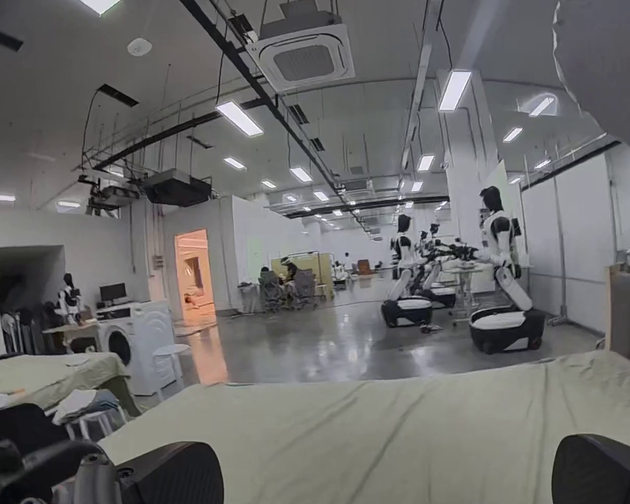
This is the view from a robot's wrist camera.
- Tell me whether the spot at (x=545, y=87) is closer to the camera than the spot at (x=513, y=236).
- No
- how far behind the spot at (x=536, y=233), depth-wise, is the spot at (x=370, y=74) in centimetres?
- 281cm
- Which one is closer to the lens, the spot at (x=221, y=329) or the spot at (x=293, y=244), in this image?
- The spot at (x=221, y=329)
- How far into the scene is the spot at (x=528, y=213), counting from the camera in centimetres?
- 356cm
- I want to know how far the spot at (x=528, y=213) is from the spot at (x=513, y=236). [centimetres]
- 184cm
